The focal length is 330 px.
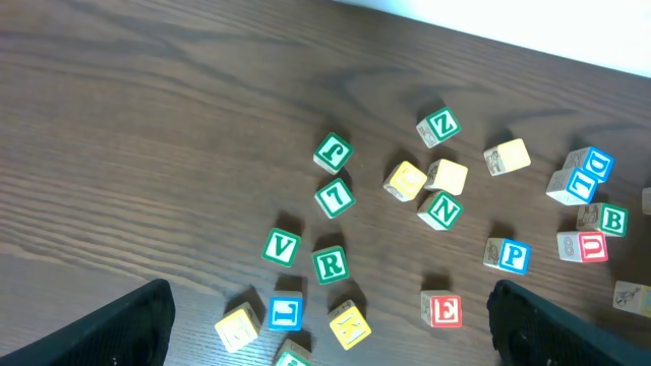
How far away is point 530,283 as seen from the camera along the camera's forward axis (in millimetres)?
362

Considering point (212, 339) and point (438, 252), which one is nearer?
point (212, 339)

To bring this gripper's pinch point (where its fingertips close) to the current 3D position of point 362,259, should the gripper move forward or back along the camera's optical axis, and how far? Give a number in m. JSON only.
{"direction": "forward", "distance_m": 0.257}

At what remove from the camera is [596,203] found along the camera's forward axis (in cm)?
35.7

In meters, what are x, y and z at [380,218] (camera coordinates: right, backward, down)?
(0.058, -0.360, 0.038)

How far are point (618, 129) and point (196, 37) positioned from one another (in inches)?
20.18

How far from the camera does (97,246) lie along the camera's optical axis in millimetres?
334

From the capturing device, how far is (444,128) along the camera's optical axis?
0.346 meters

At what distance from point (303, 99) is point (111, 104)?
209mm

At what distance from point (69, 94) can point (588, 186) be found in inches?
22.33

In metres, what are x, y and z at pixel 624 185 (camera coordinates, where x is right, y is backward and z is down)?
(0.350, -0.386, 0.003)

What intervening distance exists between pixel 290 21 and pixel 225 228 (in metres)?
0.247

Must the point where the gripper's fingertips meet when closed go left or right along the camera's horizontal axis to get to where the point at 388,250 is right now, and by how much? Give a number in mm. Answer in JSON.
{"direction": "right", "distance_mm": 66}

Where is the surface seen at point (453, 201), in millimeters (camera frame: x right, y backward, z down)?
(128, -336, 19)

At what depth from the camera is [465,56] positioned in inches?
15.53

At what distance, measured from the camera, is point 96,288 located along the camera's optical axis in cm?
32.8

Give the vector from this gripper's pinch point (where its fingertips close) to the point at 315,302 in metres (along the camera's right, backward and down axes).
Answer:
(-0.012, -0.247, 0.090)

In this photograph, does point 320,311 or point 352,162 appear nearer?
point 320,311

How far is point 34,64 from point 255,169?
26.7 centimetres

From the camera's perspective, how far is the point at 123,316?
75 mm

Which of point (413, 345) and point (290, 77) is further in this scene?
point (290, 77)

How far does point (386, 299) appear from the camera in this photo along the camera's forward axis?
0.348 meters

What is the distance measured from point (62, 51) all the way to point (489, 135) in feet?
1.606

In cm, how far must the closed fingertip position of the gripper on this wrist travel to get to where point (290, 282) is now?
26.0

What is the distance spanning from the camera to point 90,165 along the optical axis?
345 millimetres
